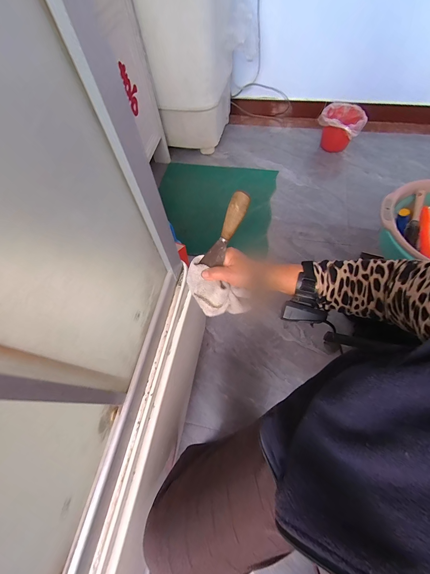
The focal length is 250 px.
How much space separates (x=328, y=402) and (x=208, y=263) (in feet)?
0.946

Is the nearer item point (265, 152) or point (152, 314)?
point (152, 314)

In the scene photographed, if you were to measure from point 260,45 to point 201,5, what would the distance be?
0.439 meters

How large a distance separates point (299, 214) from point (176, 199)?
0.591 m

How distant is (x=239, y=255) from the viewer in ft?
1.411

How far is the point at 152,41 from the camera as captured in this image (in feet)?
3.069

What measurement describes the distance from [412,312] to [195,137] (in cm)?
136.9

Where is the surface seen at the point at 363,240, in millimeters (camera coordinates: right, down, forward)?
(648, -201, 1071)

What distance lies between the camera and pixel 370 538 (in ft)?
0.593

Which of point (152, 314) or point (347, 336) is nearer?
point (152, 314)

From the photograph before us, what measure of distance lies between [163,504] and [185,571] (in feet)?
0.239

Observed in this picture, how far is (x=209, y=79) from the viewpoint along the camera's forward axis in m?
1.122

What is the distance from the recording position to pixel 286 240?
3.529ft

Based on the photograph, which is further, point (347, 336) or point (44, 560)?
point (347, 336)

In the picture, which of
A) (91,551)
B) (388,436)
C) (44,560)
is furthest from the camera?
(91,551)

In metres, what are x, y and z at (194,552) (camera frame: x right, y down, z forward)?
(-0.026, 0.328, 0.303)

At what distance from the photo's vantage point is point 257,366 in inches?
34.36

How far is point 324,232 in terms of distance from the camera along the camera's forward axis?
1.102 meters

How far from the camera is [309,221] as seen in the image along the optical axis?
3.753 ft

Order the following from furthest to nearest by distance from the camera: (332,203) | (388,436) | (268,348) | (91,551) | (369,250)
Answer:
(332,203)
(369,250)
(268,348)
(91,551)
(388,436)

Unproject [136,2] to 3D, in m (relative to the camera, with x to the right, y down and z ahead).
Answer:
(-0.271, -0.978, 0.844)

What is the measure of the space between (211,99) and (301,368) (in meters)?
1.297

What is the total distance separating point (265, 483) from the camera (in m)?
0.334
